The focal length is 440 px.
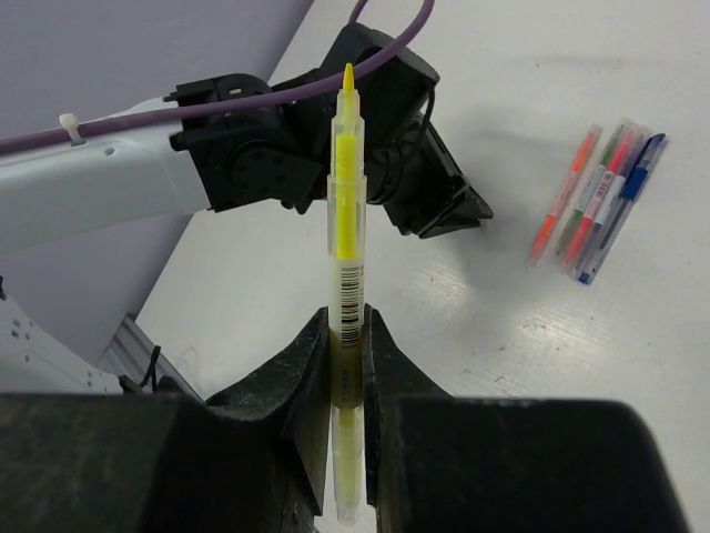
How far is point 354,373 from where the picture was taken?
0.288ft

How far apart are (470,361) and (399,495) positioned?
1.324 ft

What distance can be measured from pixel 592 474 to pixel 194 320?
2.308ft

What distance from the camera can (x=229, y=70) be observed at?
768mm

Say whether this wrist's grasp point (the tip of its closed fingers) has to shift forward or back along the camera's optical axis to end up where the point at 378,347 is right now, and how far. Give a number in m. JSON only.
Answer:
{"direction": "back", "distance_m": 0.046}

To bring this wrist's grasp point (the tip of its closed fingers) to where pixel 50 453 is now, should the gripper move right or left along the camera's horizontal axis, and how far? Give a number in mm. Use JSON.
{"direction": "left", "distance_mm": 17}

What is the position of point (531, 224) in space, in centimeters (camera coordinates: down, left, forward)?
(-3.9, -16.5, 42.6)

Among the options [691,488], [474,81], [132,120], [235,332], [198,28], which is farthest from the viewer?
[198,28]

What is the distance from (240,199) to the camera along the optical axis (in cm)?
28.4

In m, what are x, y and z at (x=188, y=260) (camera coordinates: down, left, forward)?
(-0.007, 0.299, 0.741)

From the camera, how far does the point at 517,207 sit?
1.446 feet

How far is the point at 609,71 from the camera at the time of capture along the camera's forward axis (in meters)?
0.435

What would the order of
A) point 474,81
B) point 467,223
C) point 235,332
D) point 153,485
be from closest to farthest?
point 153,485, point 467,223, point 474,81, point 235,332

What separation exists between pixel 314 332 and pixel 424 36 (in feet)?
1.975

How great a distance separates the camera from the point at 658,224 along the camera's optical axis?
0.365 meters

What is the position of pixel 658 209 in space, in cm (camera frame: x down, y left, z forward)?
(-4.7, -25.2, 36.9)

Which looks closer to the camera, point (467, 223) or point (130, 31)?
point (467, 223)

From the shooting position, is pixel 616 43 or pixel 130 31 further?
pixel 130 31

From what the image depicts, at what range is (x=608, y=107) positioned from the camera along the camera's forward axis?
0.423 meters

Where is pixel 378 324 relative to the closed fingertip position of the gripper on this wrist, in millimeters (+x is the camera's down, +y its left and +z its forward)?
(-2, -10, -27)

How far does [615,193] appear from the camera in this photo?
387mm

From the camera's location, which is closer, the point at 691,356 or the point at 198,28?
the point at 691,356

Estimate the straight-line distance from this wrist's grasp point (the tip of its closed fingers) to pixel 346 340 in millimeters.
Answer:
30

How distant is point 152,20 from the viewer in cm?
65.9

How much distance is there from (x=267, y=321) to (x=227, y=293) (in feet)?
0.346

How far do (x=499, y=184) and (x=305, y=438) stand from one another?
1.446ft

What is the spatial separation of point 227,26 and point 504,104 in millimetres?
517
